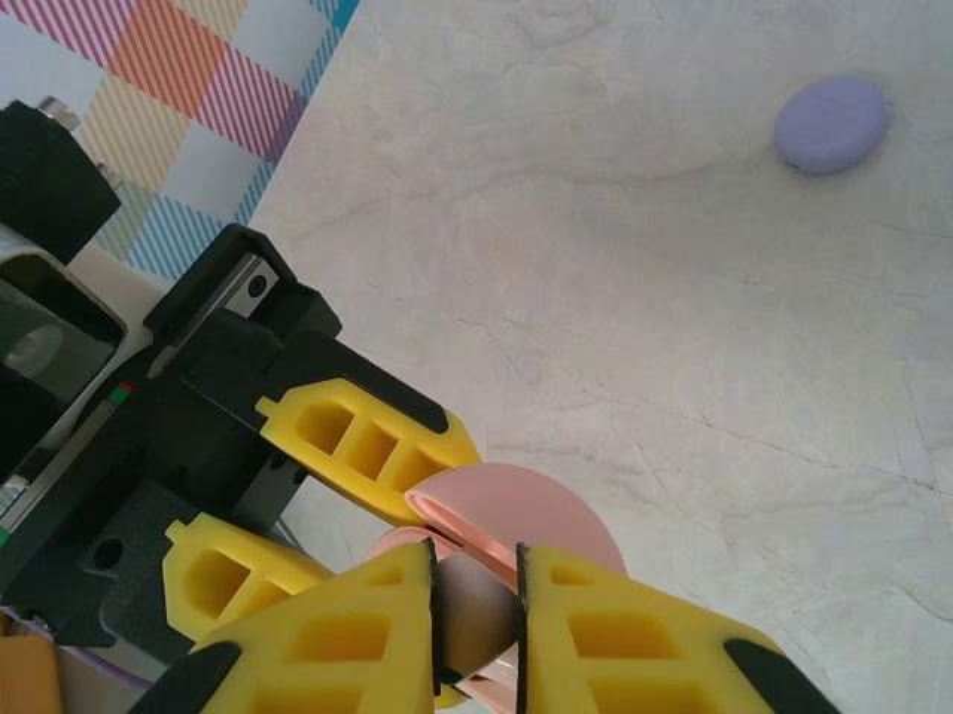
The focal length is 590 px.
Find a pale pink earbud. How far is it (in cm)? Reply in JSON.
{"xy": [480, 613], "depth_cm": 8.9}
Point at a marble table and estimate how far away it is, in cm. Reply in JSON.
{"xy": [626, 268], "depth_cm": 36.2}
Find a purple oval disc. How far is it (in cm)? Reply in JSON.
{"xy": [834, 122], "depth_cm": 29.2}
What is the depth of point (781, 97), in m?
0.33
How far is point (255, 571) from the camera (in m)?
0.11
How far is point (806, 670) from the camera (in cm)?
26.3
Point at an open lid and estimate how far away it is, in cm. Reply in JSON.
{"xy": [521, 507], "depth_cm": 10.4}
